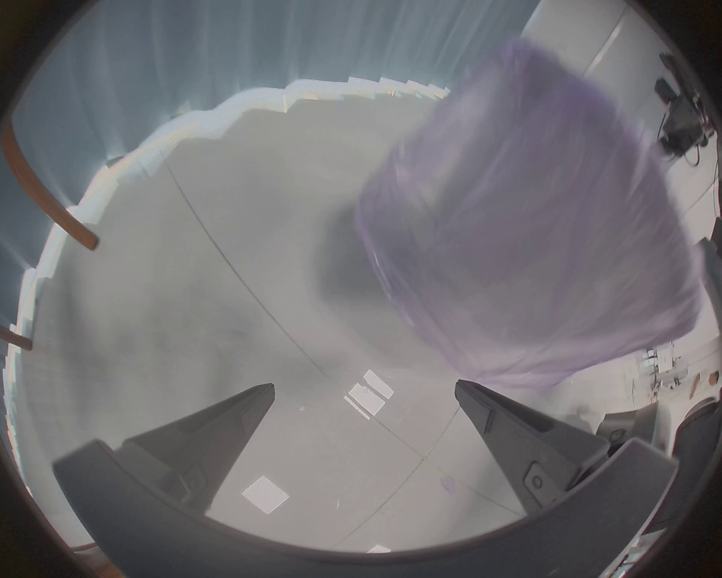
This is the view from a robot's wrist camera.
Operator: What distance separates the spot at (x=371, y=275) from the camera? Answer in inches. Format: JSON
Robot: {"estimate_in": 9.9}
Operator: How far does the spot at (x=337, y=173) lie from the point of view of this shot? Answer in inches. Format: JSON
Robot: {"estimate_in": 12.1}
Operator: Is the spot at (x=327, y=195) farther from the camera than the spot at (x=420, y=114)? Format: JSON
Robot: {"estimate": false}
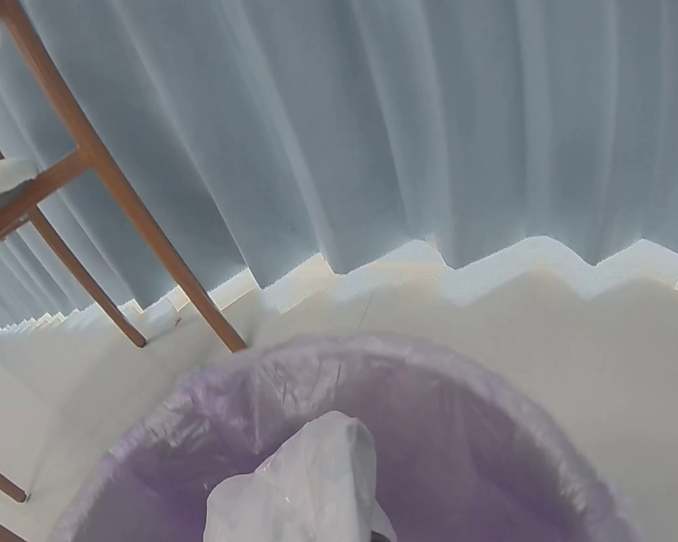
Operator: What distance separates the spot at (x=478, y=262) from the camera? Answer in inches. Format: JSON
Robot: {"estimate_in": 23.1}
Operator: How far does the spot at (x=440, y=250) lie from the point of view of this shot? Answer in inches. Format: JSON
Robot: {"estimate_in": 21.8}
Operator: Is the spot at (x=112, y=413) farther from the camera than the spot at (x=596, y=198)? Format: JSON
Robot: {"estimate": true}
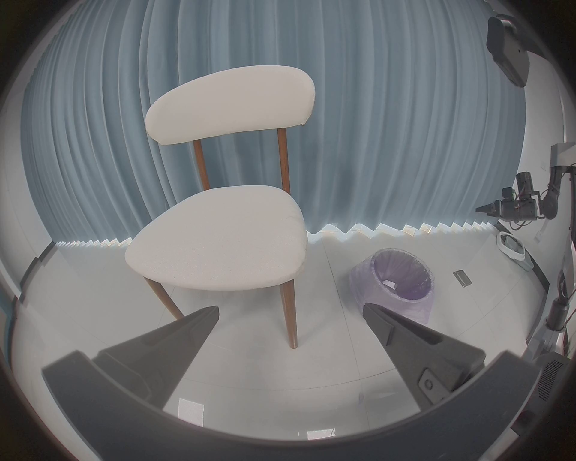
Operator: What distance separates the spot at (x=178, y=264) from the camera? Answer in inches. Format: JSON
Robot: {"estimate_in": 8.9}
Operator: How far does the spot at (x=253, y=360) lie from the point of view of this shot? Answer in inches. Format: JSON
Robot: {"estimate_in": 17.2}
Operator: Is the spot at (x=274, y=337) farther from the camera than the spot at (x=157, y=261)? Format: JSON
Robot: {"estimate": true}
